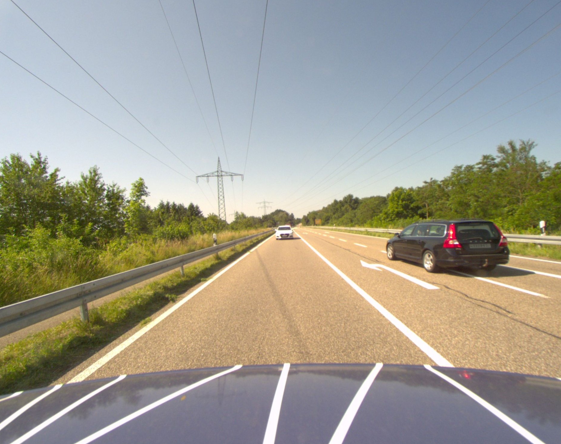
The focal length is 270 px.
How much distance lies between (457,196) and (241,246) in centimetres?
2344

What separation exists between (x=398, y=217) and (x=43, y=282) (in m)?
38.3

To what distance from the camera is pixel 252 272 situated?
387 inches

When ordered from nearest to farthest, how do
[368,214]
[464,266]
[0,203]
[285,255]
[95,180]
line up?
[464,266]
[285,255]
[0,203]
[95,180]
[368,214]

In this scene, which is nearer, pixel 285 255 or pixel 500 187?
pixel 285 255

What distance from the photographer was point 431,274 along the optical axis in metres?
8.05

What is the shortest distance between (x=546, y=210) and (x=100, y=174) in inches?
1262

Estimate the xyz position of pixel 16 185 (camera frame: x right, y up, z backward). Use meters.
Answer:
(-17.88, 2.44, -19.14)

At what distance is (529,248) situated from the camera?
17.8ft

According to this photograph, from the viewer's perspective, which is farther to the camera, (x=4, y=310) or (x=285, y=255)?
(x=285, y=255)

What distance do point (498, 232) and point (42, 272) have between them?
11816 mm

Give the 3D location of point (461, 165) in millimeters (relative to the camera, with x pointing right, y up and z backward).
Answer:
(19864, 6087, -29513)

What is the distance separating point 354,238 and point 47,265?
876 inches

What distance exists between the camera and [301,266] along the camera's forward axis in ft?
34.7

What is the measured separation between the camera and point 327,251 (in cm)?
1567

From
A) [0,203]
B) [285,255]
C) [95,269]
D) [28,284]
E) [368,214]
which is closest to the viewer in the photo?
[28,284]

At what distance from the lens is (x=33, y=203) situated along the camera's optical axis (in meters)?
19.6

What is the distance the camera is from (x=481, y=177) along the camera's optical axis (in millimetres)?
26819

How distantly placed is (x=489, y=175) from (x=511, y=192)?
131 inches

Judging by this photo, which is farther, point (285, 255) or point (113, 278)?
point (285, 255)

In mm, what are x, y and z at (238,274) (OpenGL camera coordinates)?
(-1455, -1827, -9547)

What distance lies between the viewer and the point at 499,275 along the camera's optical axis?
17.9 ft

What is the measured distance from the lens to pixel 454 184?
30.8 metres
